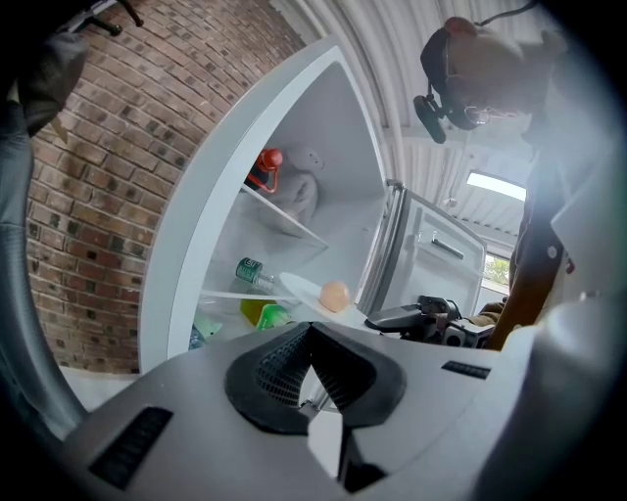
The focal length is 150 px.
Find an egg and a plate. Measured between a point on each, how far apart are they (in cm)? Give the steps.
Egg: pixel (335, 295), depth ≈ 19.1 cm
Plate: pixel (296, 287), depth ≈ 18.0 cm
Difference across the image ≈ 5.3 cm
Depth difference = 19.1 - 18.0 = 1.1 cm
Distance = √(difference across the image² + depth difference²) = √(5.3² + 1.1²) = 5.4 cm
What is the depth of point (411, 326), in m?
0.164
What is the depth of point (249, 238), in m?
0.568
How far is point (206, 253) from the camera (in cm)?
9.2
